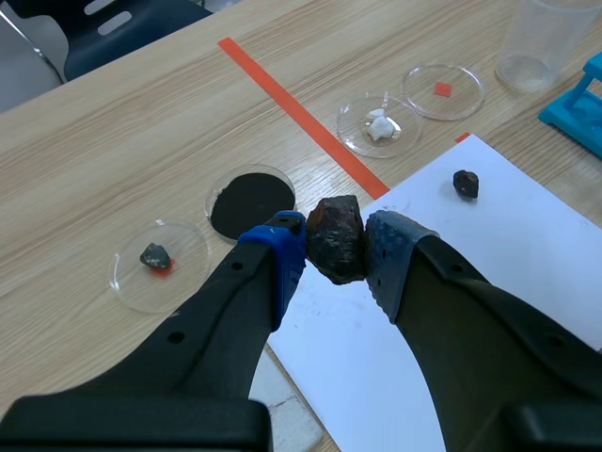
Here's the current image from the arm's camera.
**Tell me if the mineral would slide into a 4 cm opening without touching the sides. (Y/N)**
Y

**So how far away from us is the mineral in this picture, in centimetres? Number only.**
14.0

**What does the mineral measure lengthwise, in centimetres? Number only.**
3.4

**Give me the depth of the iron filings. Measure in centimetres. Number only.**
36.9

